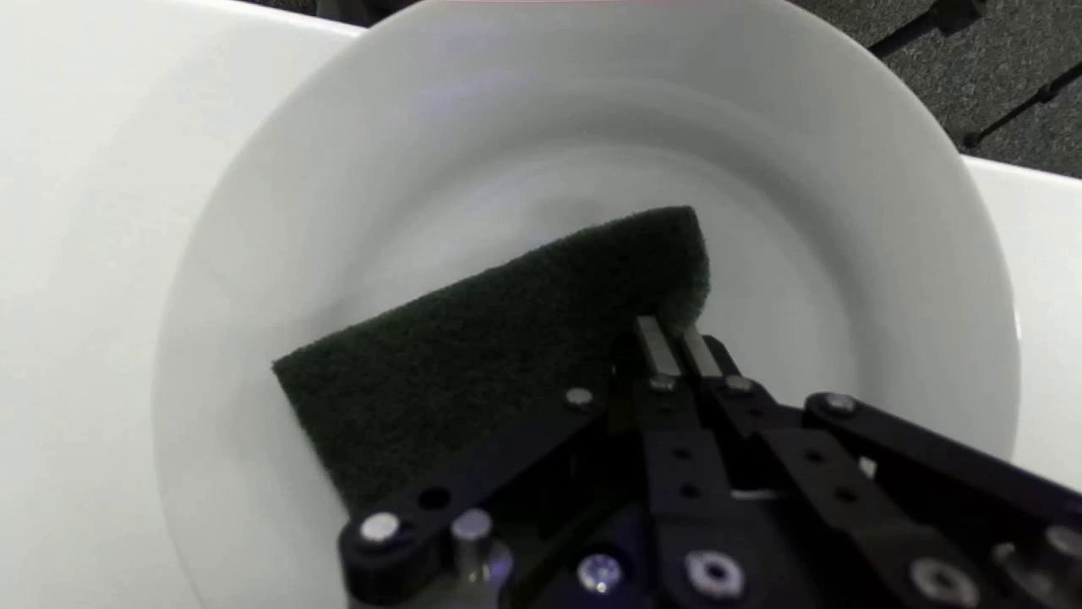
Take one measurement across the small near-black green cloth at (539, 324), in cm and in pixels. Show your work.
Real size ≈ 12.6 cm
Edge pixels: (311, 440), (702, 242)
Apparent size = sqrt((702 - 311)^2 + (440 - 242)^2) = 438 px
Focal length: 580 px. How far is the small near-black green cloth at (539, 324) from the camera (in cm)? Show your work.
Depth = focal length * real size / apparent size = 580 * 12.6 / 438 = 16.7 cm
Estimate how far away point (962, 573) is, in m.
0.07
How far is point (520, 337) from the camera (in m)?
0.17
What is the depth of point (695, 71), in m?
0.16
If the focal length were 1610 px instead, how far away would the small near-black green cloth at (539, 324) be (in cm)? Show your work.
Depth = focal length * real size / apparent size = 1610 * 12.6 / 438 = 46.3 cm
